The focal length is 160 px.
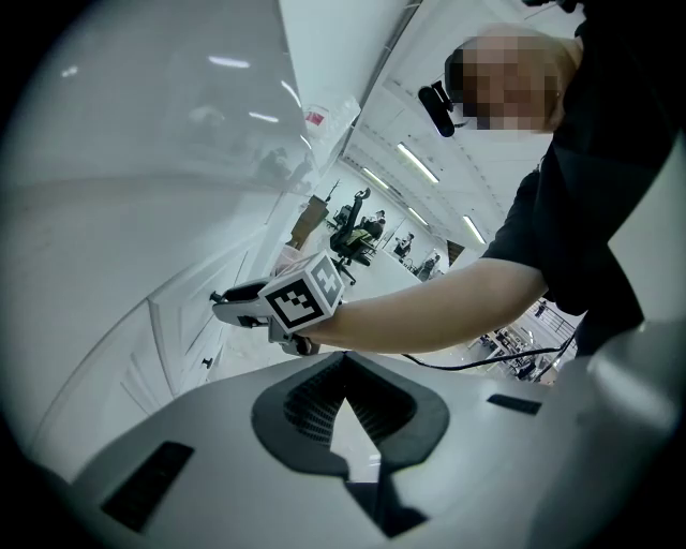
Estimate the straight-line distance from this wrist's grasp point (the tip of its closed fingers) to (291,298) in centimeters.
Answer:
9.7

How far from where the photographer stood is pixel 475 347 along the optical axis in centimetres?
421.4

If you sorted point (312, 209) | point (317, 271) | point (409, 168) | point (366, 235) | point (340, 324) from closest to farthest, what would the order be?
1. point (317, 271)
2. point (340, 324)
3. point (312, 209)
4. point (366, 235)
5. point (409, 168)

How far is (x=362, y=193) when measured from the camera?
193.3cm

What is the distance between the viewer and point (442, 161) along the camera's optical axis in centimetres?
273.4

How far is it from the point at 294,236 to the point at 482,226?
16.804ft

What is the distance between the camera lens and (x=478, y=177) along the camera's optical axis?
2.260m

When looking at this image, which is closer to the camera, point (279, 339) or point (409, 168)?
point (279, 339)

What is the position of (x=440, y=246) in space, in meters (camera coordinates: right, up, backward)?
(3.732, 1.072, -5.720)

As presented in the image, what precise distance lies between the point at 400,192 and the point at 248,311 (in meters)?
6.166

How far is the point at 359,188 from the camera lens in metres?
5.427

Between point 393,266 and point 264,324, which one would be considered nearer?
point 264,324

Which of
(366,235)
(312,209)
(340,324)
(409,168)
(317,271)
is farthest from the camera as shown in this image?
(409,168)

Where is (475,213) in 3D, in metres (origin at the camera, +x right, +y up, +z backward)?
(3.593, 1.634, -3.578)

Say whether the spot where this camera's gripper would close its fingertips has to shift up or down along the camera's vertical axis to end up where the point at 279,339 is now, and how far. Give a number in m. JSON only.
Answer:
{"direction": "down", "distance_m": 0.042}

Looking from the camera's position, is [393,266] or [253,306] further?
[393,266]

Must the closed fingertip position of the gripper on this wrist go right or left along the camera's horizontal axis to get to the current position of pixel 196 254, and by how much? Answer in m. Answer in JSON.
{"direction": "left", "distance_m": 0.154}

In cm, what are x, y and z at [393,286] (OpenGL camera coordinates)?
(119.9, -31.2, -376.5)

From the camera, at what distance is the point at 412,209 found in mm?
5415

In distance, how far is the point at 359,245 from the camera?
6.687 ft

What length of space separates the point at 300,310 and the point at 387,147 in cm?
483.0

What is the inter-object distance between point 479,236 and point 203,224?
5.563 meters

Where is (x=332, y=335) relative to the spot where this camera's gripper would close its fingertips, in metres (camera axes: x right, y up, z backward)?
(-0.023, -0.031, -0.106)

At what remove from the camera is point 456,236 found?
5.490 m

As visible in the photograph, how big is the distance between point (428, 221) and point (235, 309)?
6674 mm

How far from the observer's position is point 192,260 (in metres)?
0.126

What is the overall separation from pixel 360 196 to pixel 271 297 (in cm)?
198.8
